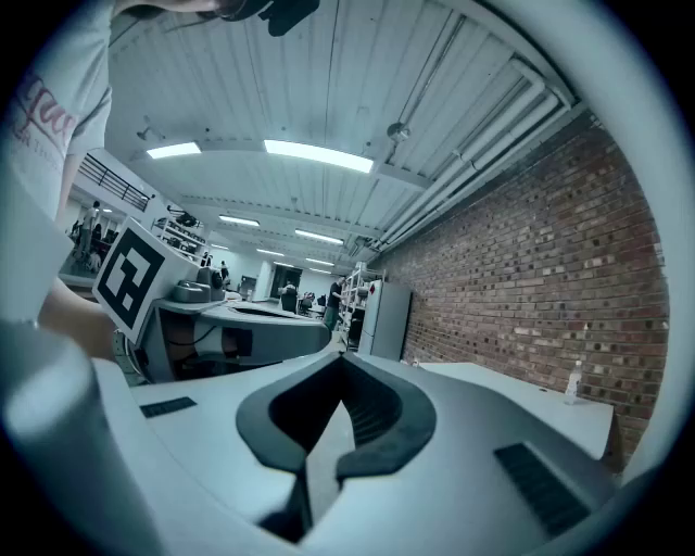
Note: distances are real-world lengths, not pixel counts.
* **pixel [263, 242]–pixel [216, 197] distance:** 1786 millimetres
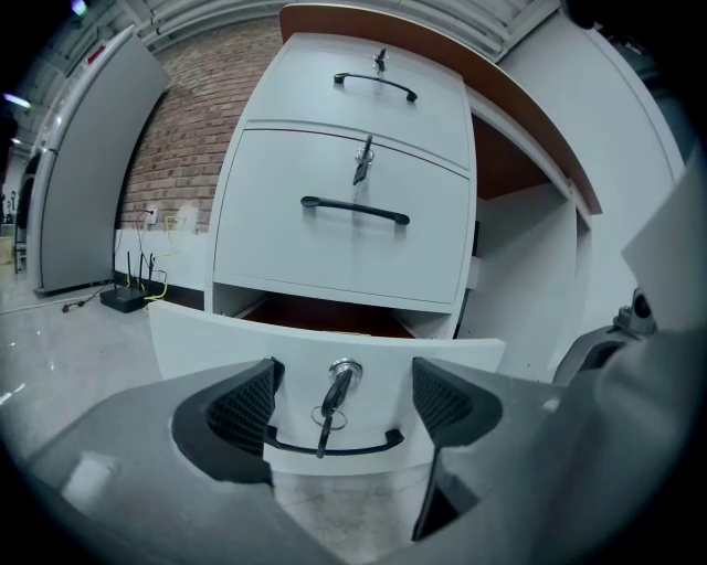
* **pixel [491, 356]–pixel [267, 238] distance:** 230 millimetres
